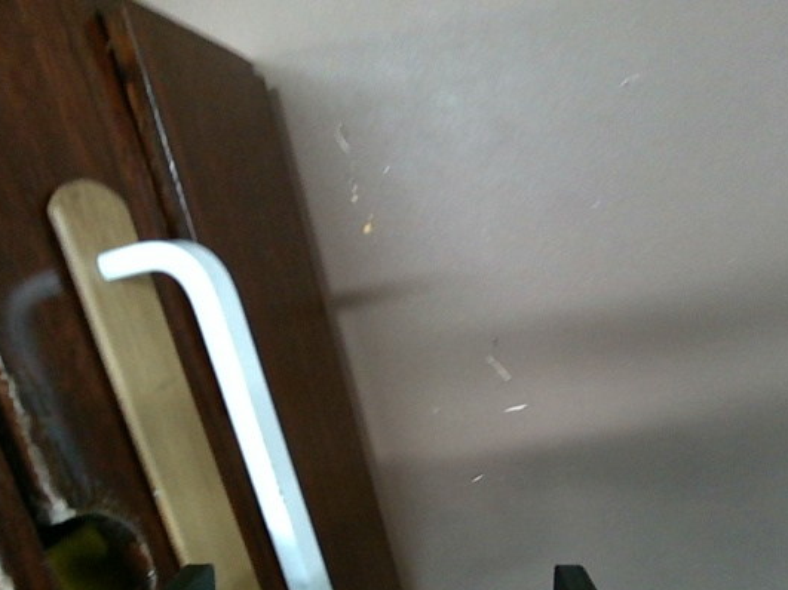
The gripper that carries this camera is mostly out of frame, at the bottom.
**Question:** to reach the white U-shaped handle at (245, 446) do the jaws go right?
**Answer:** no

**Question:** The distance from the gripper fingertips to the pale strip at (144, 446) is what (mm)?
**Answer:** 77

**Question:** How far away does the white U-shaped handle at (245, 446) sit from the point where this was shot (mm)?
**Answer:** 166

